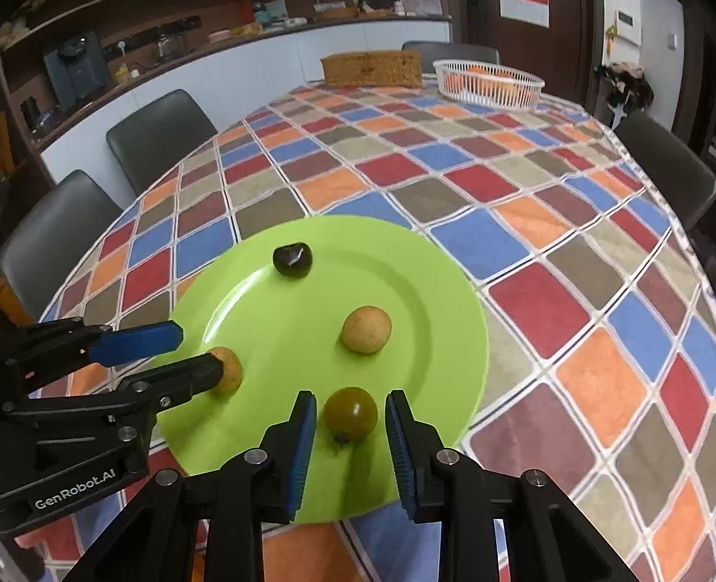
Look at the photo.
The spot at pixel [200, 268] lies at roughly 261 mm from the camera.
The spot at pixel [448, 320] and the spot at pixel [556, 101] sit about 907 mm from each other.
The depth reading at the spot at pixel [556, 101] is 620 mm.
